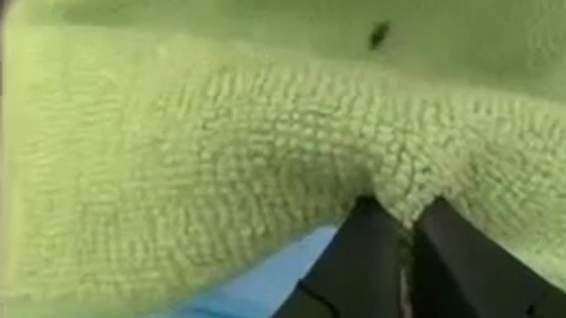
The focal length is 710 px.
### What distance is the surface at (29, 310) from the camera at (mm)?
around 128 mm

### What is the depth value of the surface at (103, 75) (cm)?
around 13.1 cm

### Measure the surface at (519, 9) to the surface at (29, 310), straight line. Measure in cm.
around 10.3 cm

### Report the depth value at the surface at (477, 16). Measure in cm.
around 12.9 cm

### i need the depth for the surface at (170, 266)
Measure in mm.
around 118 mm

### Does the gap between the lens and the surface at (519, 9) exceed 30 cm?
no

